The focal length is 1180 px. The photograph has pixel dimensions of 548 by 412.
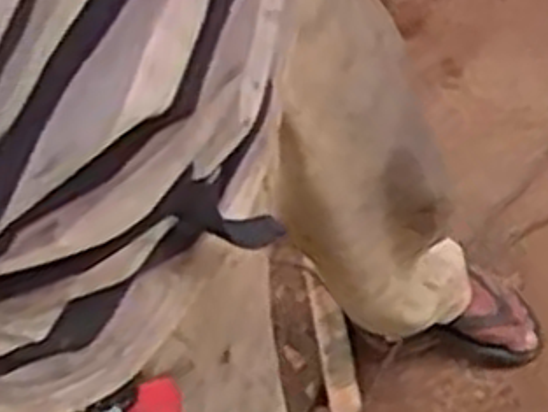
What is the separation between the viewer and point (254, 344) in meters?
0.74

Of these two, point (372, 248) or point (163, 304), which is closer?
point (163, 304)

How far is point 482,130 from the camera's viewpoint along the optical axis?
1666 millimetres

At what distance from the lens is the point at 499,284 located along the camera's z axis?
144.8 cm

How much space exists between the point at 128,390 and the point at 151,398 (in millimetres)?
19

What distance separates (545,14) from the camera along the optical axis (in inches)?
69.50

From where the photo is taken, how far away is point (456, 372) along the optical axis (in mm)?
1440

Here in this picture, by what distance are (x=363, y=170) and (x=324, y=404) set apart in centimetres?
65.5

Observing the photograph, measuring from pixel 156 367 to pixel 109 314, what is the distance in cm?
6.2

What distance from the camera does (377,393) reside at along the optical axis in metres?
1.43

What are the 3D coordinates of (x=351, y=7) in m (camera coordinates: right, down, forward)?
(0.050, -0.130, 0.773)

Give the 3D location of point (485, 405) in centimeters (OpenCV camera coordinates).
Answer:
(25.6, 24.3, 141.3)

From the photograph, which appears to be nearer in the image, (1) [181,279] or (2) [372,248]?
(1) [181,279]

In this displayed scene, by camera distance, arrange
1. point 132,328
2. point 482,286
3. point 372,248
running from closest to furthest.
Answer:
point 132,328 < point 372,248 < point 482,286

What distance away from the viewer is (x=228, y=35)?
0.48 m

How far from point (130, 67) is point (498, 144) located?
127.2 centimetres

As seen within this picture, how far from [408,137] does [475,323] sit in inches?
22.85

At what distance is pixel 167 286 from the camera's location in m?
0.61

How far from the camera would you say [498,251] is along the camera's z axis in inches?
60.53

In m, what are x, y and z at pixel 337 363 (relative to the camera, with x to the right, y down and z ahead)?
(0.075, 0.188, 1.408)

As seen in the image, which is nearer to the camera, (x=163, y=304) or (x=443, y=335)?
(x=163, y=304)

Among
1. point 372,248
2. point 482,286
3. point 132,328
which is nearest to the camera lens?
point 132,328

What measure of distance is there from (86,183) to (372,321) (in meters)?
0.69
